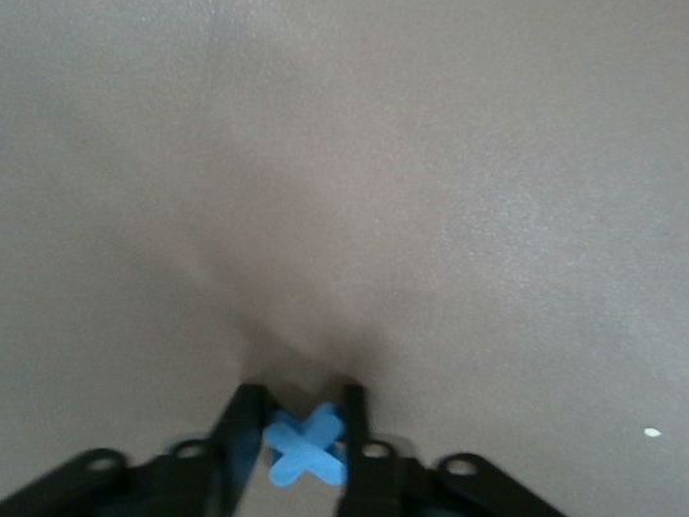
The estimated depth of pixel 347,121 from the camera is 13.8 centimeters.
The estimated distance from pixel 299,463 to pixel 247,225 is 7.1 centimeters.
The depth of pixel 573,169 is 14.3 centimeters.
